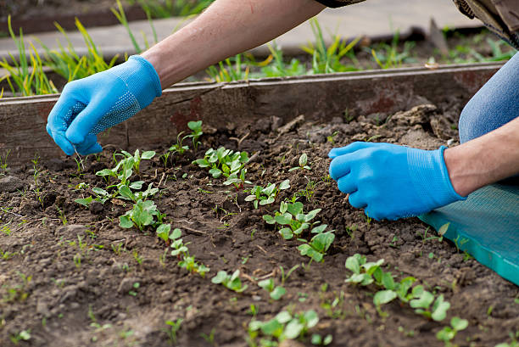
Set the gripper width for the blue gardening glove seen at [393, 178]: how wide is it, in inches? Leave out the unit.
3.5

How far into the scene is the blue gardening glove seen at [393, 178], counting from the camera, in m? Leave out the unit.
0.939

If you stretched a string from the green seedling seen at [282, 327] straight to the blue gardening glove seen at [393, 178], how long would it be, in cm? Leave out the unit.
24.6

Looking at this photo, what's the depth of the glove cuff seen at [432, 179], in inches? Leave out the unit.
36.3

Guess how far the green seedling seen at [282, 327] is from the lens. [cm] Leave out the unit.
80.3

